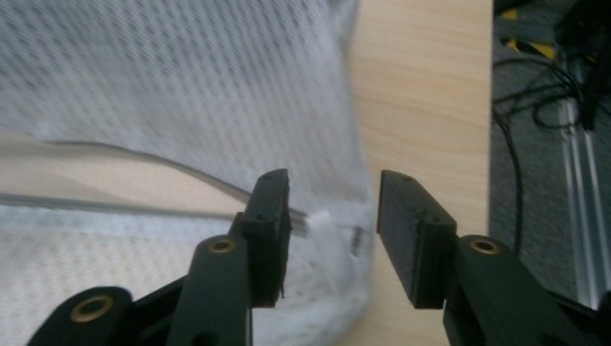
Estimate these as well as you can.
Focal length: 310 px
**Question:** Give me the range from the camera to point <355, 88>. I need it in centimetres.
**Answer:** 19.6 cm

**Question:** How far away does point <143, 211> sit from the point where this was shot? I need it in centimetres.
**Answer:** 16.9 cm

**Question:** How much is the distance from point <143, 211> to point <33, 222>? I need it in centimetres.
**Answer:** 5.8 cm

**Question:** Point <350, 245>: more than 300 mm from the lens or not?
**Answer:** no

